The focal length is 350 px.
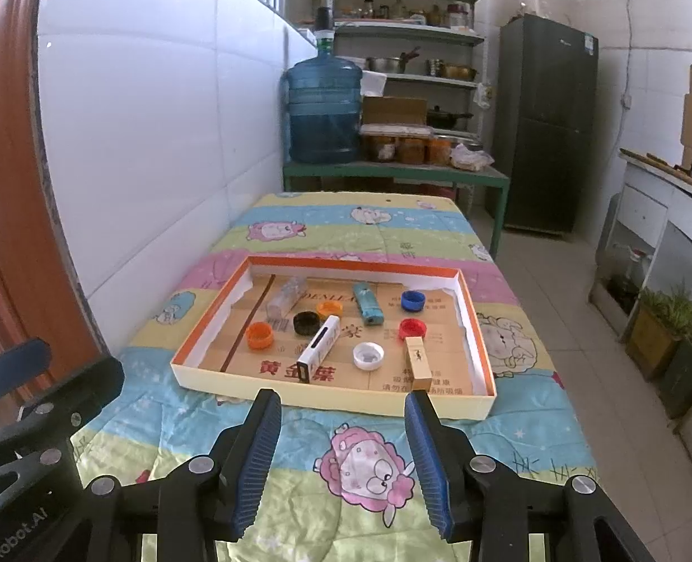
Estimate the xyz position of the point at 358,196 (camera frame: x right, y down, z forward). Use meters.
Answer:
(0.030, -0.216, 0.864)

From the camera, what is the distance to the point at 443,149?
3.856ft

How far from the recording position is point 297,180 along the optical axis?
1296mm

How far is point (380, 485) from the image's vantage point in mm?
229

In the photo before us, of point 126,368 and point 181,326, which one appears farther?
point 181,326

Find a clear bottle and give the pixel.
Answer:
[285,298]

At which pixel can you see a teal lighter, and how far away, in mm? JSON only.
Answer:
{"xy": [367, 303], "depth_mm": 415}

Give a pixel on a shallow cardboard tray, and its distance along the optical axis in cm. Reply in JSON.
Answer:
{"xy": [330, 391], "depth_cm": 27.8}

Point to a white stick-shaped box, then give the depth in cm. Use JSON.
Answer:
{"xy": [318, 346], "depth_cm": 33.1}

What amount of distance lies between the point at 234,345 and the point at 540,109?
7.112 ft

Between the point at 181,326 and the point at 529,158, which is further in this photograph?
the point at 529,158

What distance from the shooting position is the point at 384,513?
0.685 ft

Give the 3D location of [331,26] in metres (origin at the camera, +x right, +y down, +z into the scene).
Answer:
(-0.050, -0.901, 0.975)

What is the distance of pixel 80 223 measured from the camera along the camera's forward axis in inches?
11.55

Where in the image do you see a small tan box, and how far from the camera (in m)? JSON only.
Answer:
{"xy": [417, 362], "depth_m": 0.321}

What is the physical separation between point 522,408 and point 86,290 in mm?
478

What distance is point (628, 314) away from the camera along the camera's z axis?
43.70 inches

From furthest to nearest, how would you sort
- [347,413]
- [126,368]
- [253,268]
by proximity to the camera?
[253,268]
[126,368]
[347,413]

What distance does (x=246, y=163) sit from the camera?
79.9cm

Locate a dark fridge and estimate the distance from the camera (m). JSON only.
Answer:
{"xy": [548, 127], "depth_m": 1.731}

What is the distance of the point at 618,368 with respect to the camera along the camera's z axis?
100.1 centimetres

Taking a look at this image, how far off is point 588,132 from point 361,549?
97.38 inches

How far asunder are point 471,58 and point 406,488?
2567mm
